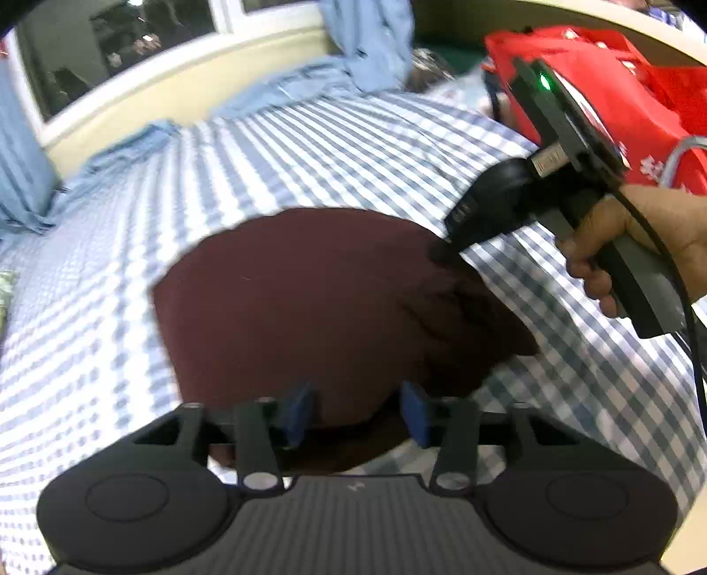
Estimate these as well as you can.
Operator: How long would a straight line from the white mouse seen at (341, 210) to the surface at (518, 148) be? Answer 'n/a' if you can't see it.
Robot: n/a
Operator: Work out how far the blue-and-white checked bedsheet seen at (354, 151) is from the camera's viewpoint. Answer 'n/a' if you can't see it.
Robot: 22.6 in
